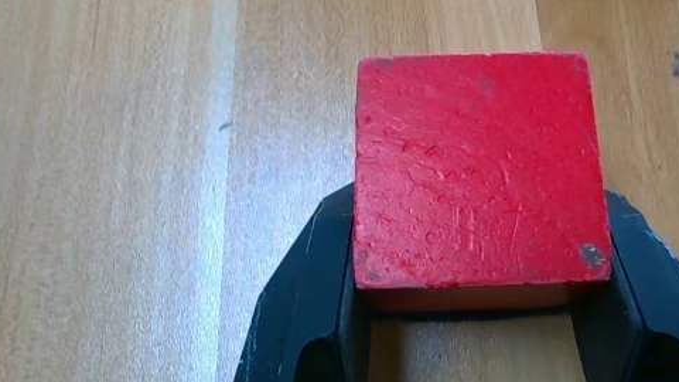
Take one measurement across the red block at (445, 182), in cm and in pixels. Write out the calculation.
True size ≈ 4.2 cm
Opposite edges: (355, 184), (601, 179)
Size in pixels = sqrt((601 - 355)^2 + (184 - 179)^2) = 246 px
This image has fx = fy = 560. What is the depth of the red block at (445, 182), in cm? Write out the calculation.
Depth = focal length * true size / size in pixels = 560 * 4.2 / 246 = 9.6 cm
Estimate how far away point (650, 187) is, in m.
0.139
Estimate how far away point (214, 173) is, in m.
0.143
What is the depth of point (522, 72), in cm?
10.1
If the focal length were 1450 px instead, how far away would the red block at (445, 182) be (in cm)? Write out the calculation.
Depth = focal length * true size / size in pixels = 1450 * 4.2 / 246 = 24.8 cm
